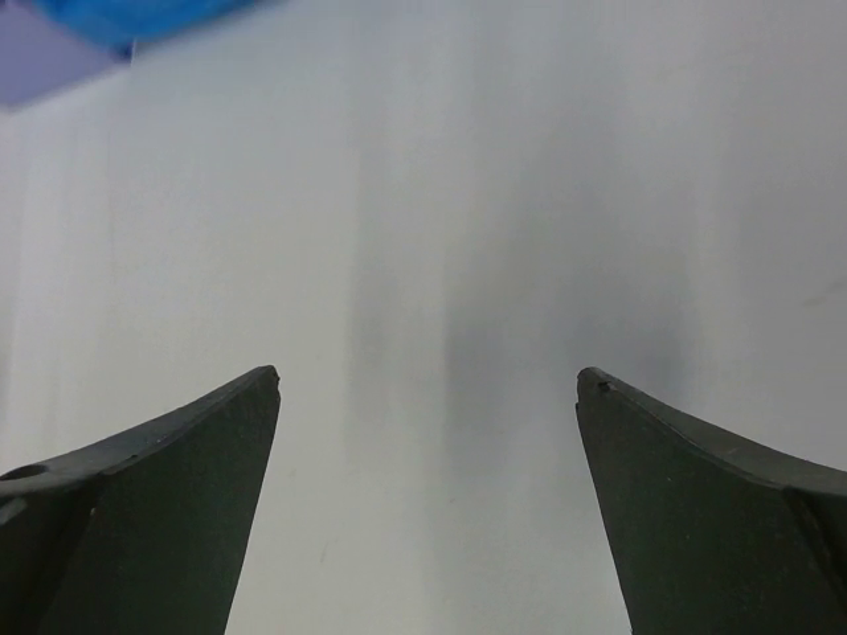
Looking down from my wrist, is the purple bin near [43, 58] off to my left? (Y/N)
Y
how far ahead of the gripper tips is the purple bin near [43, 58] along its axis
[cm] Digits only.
31.9
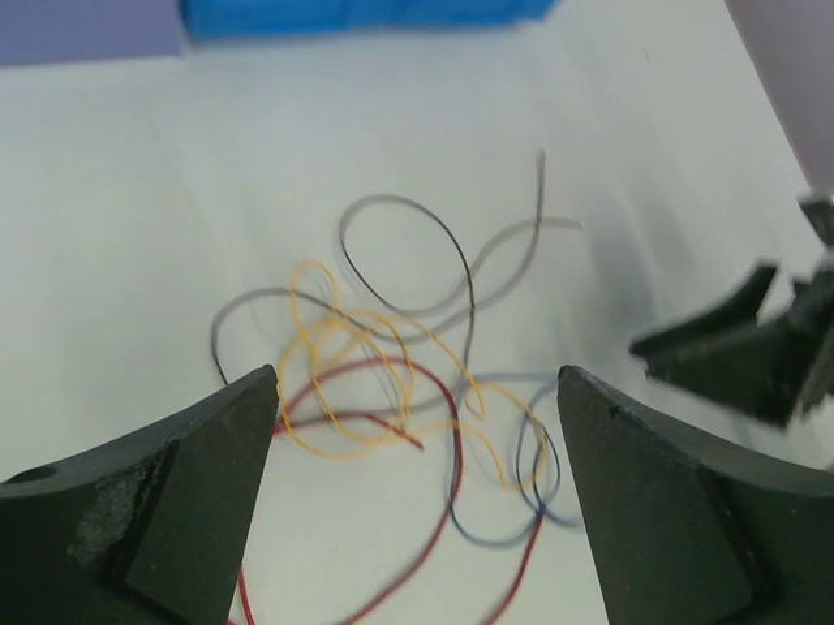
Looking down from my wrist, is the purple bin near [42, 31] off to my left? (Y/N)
Y
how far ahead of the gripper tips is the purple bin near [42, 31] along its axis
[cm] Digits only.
24.8
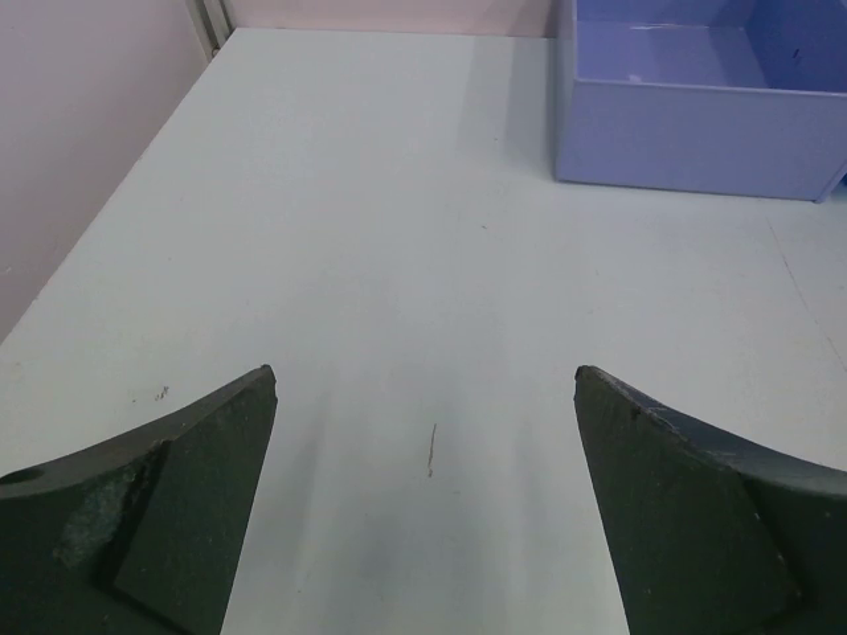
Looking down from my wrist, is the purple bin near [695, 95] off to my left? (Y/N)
N
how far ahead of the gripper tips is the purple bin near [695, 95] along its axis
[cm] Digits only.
18.9
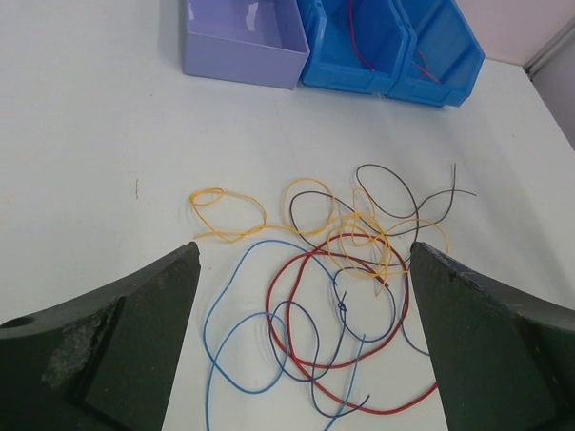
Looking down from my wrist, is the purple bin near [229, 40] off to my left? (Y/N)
Y
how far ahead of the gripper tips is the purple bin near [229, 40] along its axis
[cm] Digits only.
39.6
